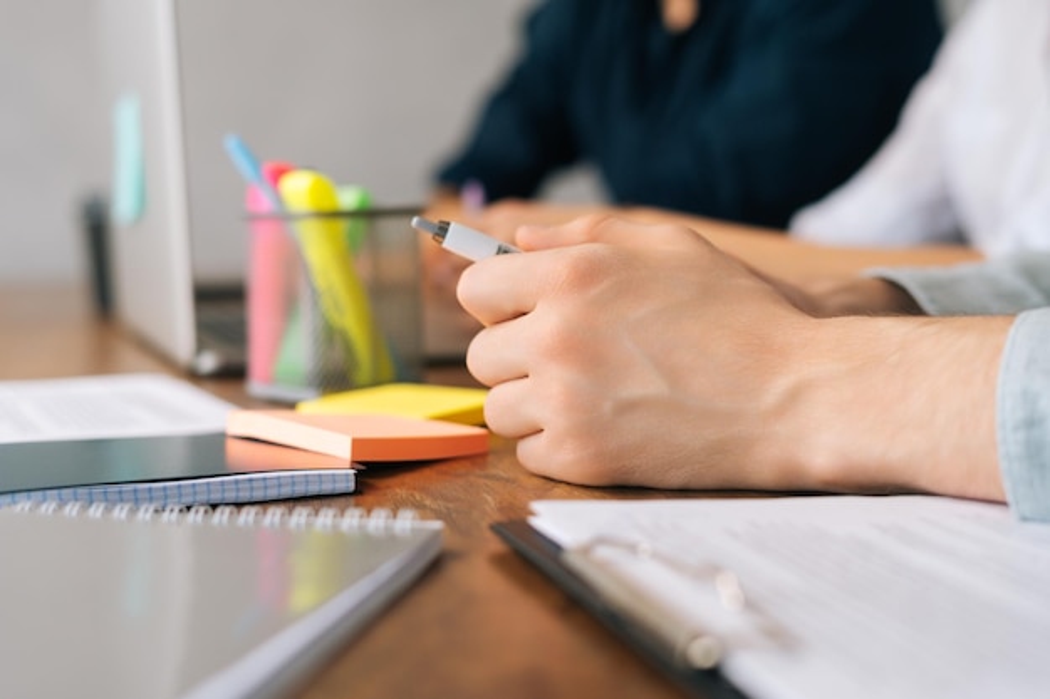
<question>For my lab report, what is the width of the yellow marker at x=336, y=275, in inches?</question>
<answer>0.9 inches</answer>
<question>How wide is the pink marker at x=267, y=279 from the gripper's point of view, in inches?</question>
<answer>0.9 inches</answer>
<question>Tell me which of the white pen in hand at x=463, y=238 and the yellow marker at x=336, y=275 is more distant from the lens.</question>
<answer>the yellow marker</answer>
